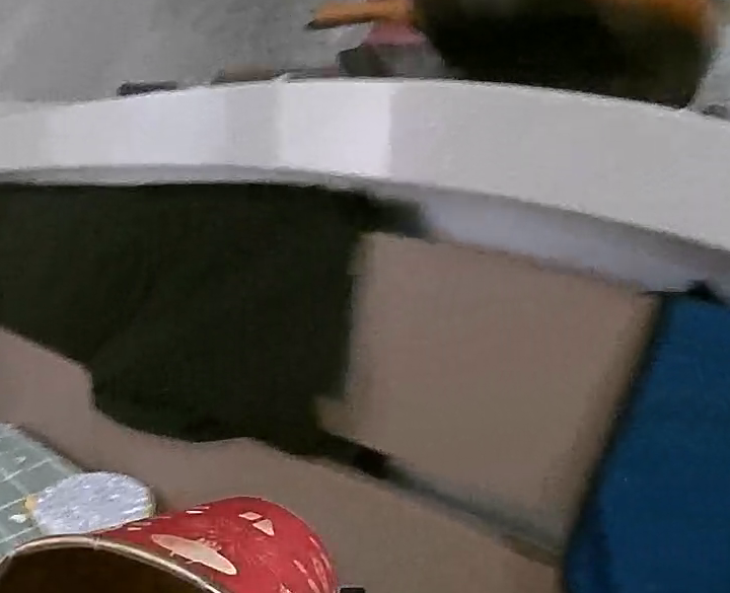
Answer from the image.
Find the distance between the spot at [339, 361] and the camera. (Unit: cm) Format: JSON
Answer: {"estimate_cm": 36.7}
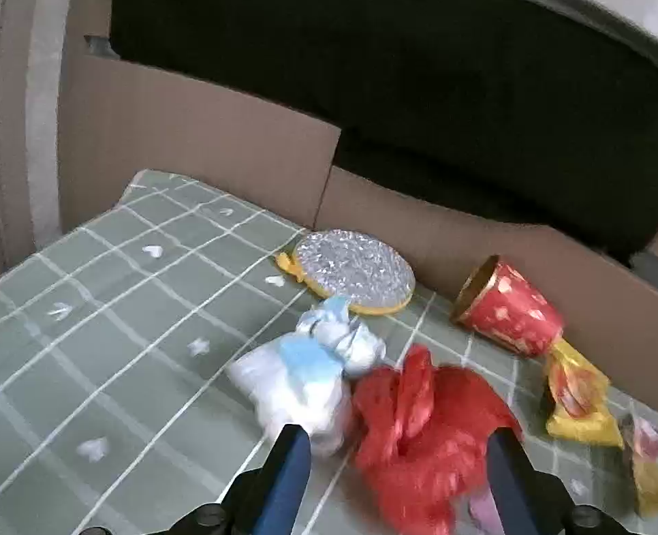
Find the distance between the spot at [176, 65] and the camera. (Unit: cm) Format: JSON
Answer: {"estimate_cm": 41.6}
